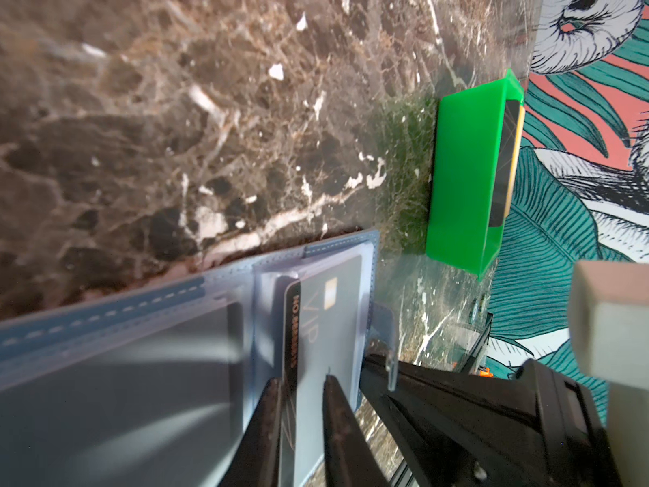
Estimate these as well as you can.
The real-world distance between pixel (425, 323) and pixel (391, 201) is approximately 6 inches.
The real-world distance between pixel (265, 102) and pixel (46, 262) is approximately 3 inches.
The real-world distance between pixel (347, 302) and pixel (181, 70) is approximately 4 inches.
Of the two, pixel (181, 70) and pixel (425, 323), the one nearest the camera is pixel (181, 70).
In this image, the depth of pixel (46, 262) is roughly 2 inches.
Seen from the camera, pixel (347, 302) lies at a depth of 5 inches.
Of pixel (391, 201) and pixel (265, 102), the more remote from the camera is pixel (391, 201).
